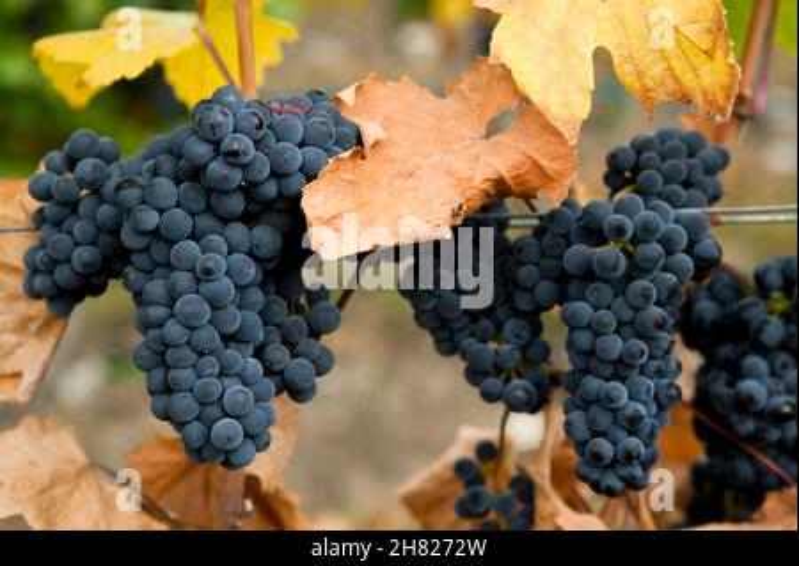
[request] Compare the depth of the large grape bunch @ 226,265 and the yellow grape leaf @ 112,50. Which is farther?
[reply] the yellow grape leaf
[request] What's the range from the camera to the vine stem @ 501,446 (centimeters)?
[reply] 85.8 cm
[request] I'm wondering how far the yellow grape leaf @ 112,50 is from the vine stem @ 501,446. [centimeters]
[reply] 27.8 cm
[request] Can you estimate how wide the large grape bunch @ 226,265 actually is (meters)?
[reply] 0.123 m
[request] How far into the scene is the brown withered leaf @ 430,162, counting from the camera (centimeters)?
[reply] 72.6 cm
